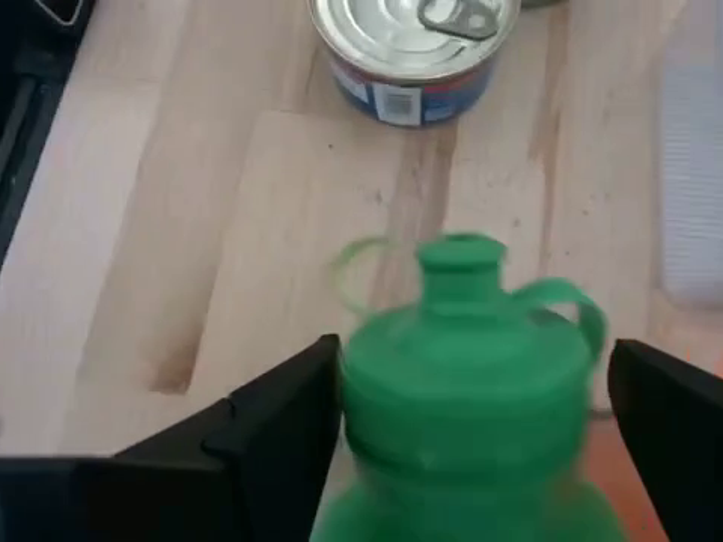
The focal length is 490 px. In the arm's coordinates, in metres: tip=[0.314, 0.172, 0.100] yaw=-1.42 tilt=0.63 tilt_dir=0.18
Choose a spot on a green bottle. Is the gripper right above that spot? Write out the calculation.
Green bottle: pixel (463, 375)
Going straight down, the gripper lands at: (474, 357)
Gap right in the picture ≈ -0.004 m
Gap up in the picture ≈ -0.004 m
Picture right, in the arm's axes = (cos(yaw), sin(yaw)) = (cos(-1.42), sin(-1.42)) = (0.150, -0.989)
Picture up, in the arm's axes = (-sin(yaw), cos(yaw)) = (0.989, 0.150)
Move = gap right × picture right + gap up × picture up = -0.004 × (0.150, -0.989) + (-0.004) × (0.989, 0.150) = (-0.005, 0.003) m
Target = tip + move = (0.314, 0.172) + (-0.005, 0.003) = (0.309, 0.175) m
Length of the move = √((-0.005)² + 0.003²) = 0.006 m
Lined up (within 0.02 m)? 0.006 < 0.02, so yes
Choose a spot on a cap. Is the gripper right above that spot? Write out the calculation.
Cap: pixel (463, 259)
Going straight down, the gripper lands at: (474, 357)
Gap right in the picture ≈ -0.004 m
Gap up in the picture ≈ 0.016 m
Picture right, in the arm's axes = (cos(yaw), sin(yaw)) = (cos(-1.42), sin(-1.42)) = (0.150, -0.989)
Picture up, in the arm's axes = (-sin(yaw), cos(yaw)) = (0.989, 0.150)
Move = gap right × picture right + gap up × picture up = -0.004 × (0.150, -0.989) + 0.016 × (0.989, 0.150) = (0.015, 0.006) m
Target = tip + move = (0.314, 0.172) + (0.015, 0.006) = (0.329, 0.178) m
Length of the move = √(0.015² + 0.006²) = 0.016 m
Lined up (within 0.02 m)? 0.016 < 0.02, so yes
